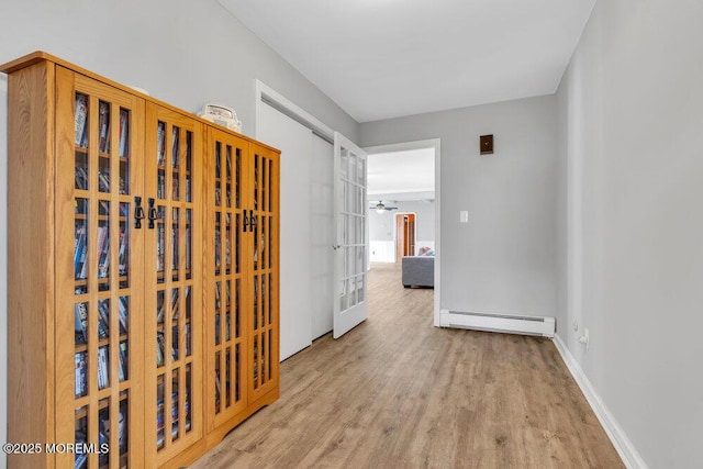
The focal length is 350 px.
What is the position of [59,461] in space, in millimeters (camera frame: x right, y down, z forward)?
(-878, 685, 1057)

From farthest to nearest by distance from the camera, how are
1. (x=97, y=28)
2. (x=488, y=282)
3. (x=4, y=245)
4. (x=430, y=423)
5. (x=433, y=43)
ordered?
1. (x=488, y=282)
2. (x=433, y=43)
3. (x=430, y=423)
4. (x=97, y=28)
5. (x=4, y=245)

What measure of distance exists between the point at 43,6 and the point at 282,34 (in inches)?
57.4

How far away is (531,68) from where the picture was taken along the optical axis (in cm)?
298

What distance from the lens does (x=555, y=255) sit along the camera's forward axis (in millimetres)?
3457

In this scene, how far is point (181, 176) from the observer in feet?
4.85

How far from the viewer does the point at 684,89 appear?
45.9 inches

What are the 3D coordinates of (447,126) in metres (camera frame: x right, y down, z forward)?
(1.07, -1.20, 3.90)

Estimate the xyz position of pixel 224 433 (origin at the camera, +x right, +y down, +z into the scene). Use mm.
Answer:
(-625, 979, 1728)

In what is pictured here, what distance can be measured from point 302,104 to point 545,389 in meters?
2.86

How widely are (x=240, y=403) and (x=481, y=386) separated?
1.57m

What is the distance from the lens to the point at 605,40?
1.94m

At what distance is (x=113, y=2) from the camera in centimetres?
155

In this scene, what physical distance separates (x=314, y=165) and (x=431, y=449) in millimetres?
2549

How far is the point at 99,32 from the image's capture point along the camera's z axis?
4.89ft

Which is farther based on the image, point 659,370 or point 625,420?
point 625,420

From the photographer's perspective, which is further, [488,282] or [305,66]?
[488,282]

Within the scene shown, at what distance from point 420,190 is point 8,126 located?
954 cm

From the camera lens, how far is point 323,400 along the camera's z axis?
2154 millimetres

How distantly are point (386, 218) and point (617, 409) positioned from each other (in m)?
12.0

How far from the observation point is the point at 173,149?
4.78ft

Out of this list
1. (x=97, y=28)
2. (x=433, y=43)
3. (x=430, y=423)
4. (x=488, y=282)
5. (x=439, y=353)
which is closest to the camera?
(x=97, y=28)
